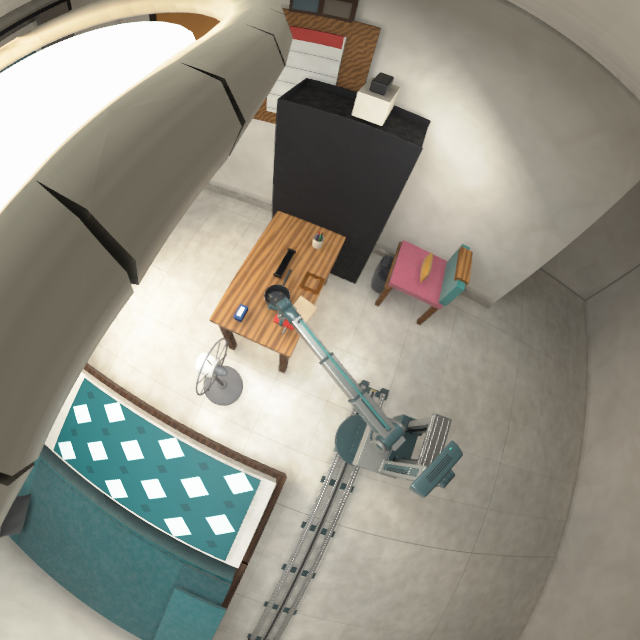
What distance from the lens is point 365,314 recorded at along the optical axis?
300.5 centimetres

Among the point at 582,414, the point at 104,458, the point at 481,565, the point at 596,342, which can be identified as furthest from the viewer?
the point at 596,342

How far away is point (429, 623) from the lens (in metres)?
1.829

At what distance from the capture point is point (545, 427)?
2.801 m

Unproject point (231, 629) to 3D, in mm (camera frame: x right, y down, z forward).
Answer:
(-795, 2781, 1644)

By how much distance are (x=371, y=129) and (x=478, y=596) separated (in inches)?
169.84

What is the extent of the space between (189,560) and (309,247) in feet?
8.206

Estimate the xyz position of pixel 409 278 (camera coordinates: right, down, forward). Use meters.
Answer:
(0.810, -0.376, 2.668)

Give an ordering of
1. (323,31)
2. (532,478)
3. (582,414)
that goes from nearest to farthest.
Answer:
(323,31), (532,478), (582,414)

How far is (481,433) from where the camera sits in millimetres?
2690

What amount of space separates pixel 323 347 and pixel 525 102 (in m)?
2.083

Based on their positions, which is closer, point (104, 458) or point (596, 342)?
point (104, 458)

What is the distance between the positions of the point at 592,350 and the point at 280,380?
4.436m

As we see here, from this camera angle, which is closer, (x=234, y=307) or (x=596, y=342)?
(x=234, y=307)

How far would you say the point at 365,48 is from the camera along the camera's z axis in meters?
1.431

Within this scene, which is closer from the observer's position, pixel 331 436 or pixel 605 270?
pixel 331 436

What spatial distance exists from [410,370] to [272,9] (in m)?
2.933

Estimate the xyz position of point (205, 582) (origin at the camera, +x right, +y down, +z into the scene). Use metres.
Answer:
(-0.762, 1.746, 1.398)

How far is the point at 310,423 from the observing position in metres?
2.532

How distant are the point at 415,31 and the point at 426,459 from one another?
2505 mm

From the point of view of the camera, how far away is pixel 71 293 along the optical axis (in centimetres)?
7.3

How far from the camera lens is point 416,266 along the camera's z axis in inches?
107.66

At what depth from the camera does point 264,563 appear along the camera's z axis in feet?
6.521
